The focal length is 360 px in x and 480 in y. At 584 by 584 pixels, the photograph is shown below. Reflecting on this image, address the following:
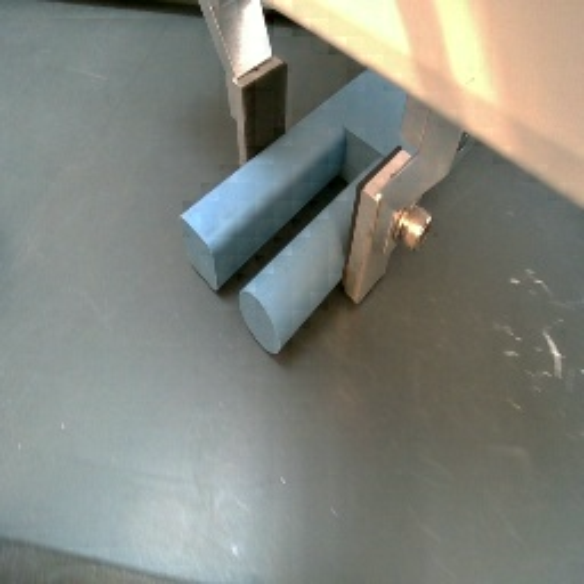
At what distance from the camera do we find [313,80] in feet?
0.697

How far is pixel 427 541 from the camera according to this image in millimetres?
100

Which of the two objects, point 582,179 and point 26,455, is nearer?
point 582,179

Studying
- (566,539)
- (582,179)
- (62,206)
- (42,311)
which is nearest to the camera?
(582,179)

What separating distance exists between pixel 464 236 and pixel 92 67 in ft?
0.734

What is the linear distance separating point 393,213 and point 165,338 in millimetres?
84

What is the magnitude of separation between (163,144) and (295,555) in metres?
0.154

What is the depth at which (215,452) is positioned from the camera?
110mm

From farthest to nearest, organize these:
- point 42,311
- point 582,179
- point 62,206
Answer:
1. point 62,206
2. point 42,311
3. point 582,179

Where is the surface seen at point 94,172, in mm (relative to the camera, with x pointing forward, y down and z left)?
(172, -44, 92)

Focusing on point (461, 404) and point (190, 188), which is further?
point (190, 188)

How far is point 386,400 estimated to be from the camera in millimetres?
119

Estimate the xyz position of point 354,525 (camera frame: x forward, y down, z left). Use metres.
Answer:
(0.101, 0.050, -0.020)

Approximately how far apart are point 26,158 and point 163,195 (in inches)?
2.95

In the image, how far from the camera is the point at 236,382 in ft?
0.398

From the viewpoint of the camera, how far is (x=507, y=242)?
0.154 meters

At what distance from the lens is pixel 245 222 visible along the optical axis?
5.00 inches

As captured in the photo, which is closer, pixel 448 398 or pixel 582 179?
pixel 582 179

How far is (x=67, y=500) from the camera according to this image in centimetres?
10.3

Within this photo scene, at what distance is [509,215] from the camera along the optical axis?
161 millimetres

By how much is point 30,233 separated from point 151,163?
57mm

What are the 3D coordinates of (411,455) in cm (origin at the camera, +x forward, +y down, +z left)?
(11.1, 3.8, -3.9)

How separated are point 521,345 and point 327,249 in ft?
0.253
